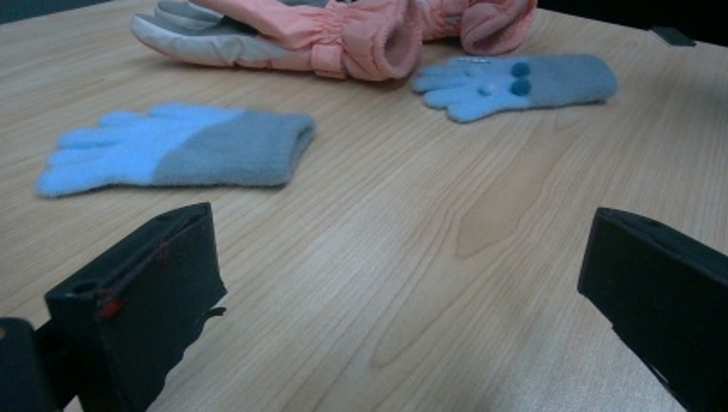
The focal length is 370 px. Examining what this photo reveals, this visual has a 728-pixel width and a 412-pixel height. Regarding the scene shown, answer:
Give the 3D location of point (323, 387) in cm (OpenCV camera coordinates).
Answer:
(-1.3, 5.8, 11.9)

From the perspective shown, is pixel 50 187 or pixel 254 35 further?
pixel 254 35

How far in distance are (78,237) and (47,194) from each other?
0.038m

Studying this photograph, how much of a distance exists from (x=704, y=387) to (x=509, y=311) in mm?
76

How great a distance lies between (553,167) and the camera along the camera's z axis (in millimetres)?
204

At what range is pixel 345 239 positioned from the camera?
164 mm

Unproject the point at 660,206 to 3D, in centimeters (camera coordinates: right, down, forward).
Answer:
(14.6, 0.0, 18.2)

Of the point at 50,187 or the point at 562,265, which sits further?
the point at 50,187

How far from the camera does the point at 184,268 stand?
74 millimetres

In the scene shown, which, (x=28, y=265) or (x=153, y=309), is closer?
(x=153, y=309)

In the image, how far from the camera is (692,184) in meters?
0.195

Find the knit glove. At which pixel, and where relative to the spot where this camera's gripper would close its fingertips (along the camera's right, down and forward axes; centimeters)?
(179, 150), offset (-10.5, -3.7, 7.9)

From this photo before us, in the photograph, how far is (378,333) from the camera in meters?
0.132

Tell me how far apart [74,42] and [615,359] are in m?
0.444

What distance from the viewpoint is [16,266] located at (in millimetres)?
150

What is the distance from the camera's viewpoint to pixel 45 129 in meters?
0.224

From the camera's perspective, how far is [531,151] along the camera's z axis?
214 millimetres

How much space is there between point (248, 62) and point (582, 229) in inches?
9.56
